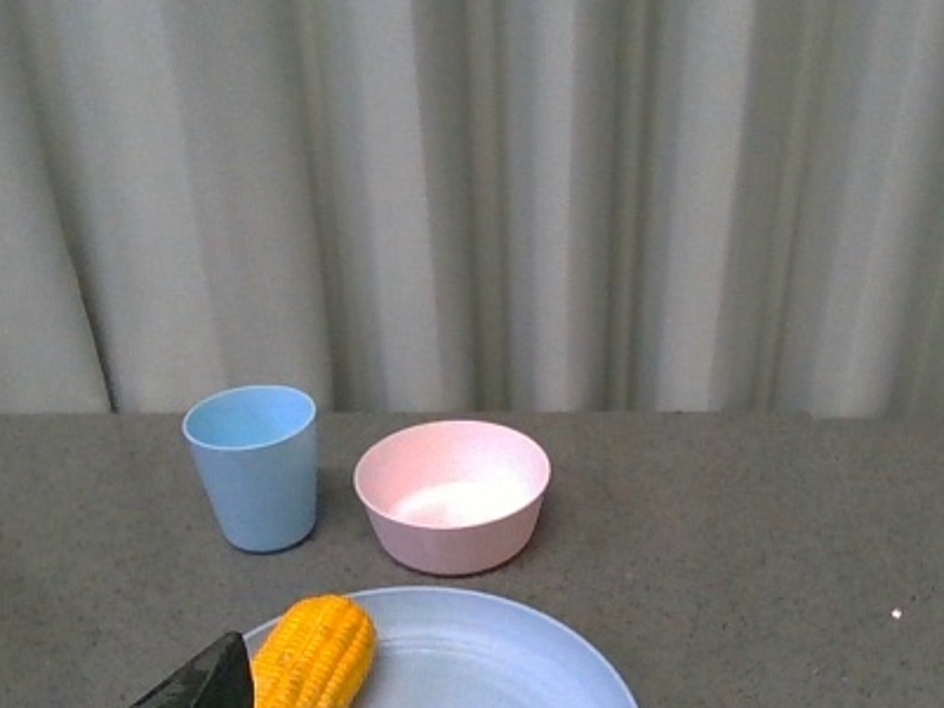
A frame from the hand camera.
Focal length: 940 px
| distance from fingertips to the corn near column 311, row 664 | 0.349 m |
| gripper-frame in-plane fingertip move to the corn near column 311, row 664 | left: 0.112 m / down: 0.227 m |
